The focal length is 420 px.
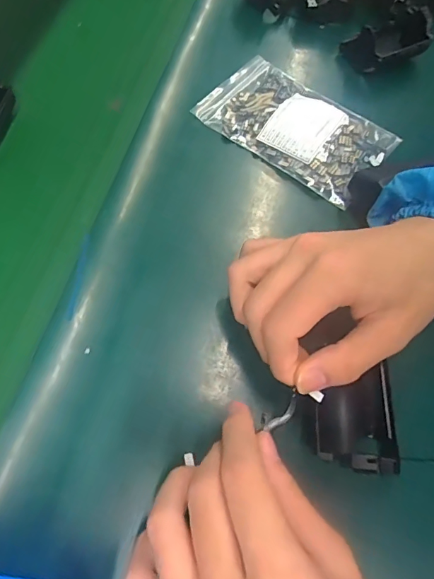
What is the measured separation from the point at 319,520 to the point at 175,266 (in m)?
0.176

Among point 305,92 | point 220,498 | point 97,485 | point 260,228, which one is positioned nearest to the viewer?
point 220,498

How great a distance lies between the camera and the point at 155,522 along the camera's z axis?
0.621 ft

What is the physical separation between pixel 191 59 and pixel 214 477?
346 millimetres

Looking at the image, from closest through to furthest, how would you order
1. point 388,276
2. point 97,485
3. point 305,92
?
point 388,276, point 97,485, point 305,92

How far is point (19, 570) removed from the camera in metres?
0.229

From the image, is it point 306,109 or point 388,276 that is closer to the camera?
point 388,276

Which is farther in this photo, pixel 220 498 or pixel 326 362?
pixel 326 362

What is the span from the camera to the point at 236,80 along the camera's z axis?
366mm

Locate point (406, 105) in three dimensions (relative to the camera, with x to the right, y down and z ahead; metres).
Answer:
(0.184, -0.181, 0.402)

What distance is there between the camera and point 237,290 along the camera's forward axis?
0.857 feet

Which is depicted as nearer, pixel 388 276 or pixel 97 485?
pixel 388 276

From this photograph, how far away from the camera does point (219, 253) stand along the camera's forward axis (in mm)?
310

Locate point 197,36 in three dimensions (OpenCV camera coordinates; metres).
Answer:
(-0.019, -0.244, 0.383)

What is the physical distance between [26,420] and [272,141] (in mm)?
268

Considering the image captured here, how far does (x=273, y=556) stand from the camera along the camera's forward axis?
161mm

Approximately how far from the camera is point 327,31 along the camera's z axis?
0.411 metres

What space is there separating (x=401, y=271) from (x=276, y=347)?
0.076 metres

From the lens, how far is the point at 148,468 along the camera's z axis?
0.263 meters

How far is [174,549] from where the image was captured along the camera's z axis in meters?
0.182

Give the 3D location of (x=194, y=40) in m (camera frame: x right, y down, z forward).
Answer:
(-0.021, -0.238, 0.381)

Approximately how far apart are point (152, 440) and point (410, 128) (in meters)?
0.367

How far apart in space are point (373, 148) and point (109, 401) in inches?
11.24
